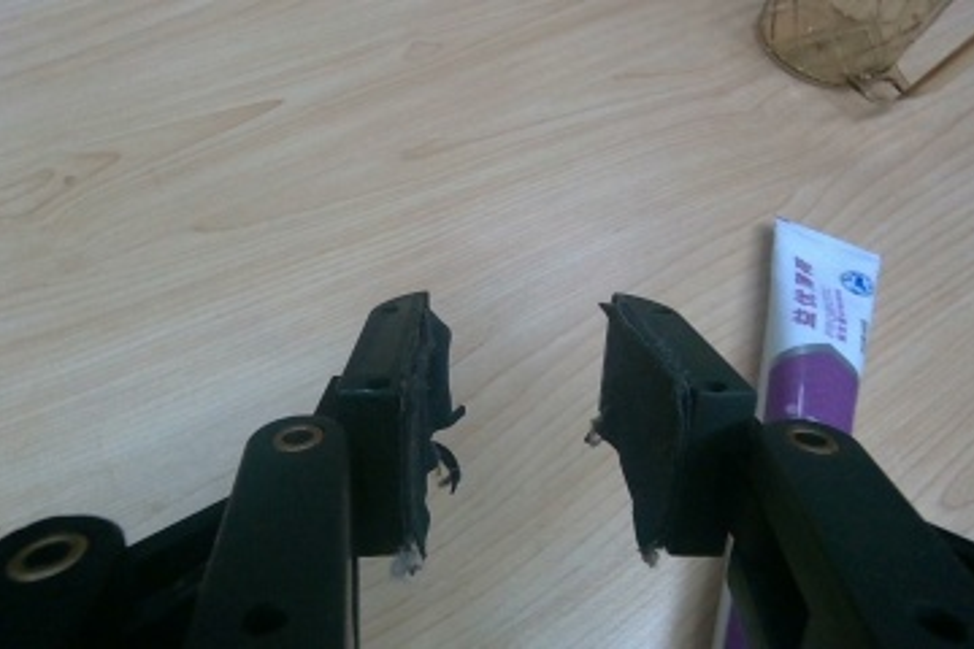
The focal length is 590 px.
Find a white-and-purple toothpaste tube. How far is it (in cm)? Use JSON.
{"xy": [826, 271], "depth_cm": 23.6}
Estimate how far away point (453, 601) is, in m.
0.181
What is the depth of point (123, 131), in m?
0.251
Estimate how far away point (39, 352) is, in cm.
20.5
